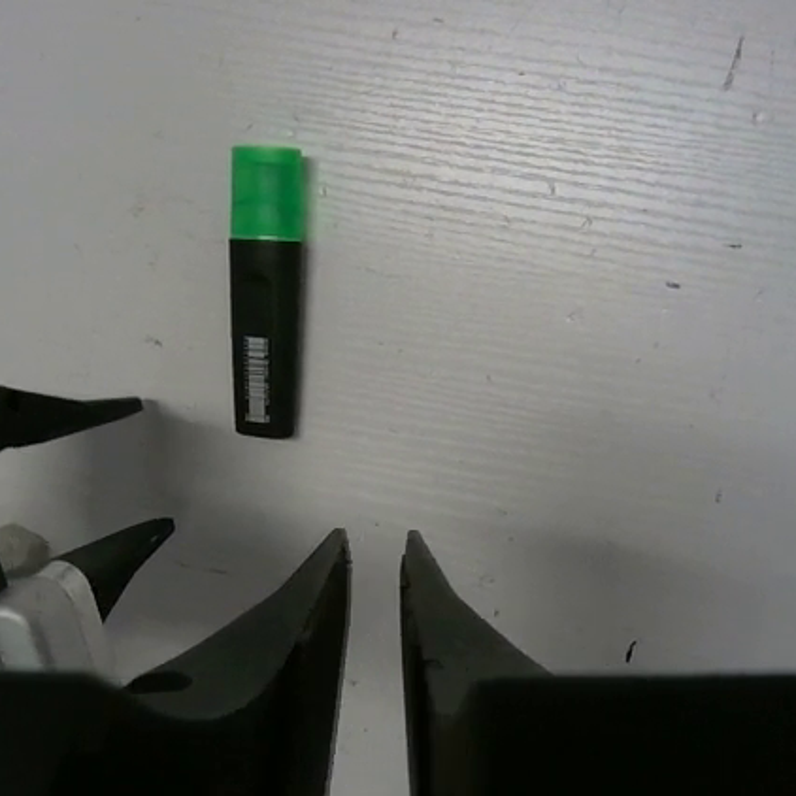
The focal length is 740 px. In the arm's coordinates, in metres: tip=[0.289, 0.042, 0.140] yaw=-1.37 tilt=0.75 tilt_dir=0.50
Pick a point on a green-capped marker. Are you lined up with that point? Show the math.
Green-capped marker: pixel (268, 174)
Going straight down, the gripper lands at: (482, 449)
Error right in the image ≈ -0.075 m
Error up in the image ≈ 0.097 m
Image right, in the arm's axes = (cos(yaw), sin(yaw)) = (cos(-1.37), sin(-1.37)) = (0.199, -0.980)
Image up, in the arm's axes = (-sin(yaw), cos(yaw)) = (0.980, 0.199)
Move = error right × image right + error up × image up = -0.075 × (0.199, -0.980) + 0.097 × (0.980, 0.199) = (0.080, 0.093) m
Goal = tip + move = (0.289, 0.042) + (0.080, 0.093) = (0.369, 0.135) m
Length of the move = √(0.080² + 0.093²) = 0.123 m
Lined up (within 0.02 m)? 0.123 ≥ 0.02, so no
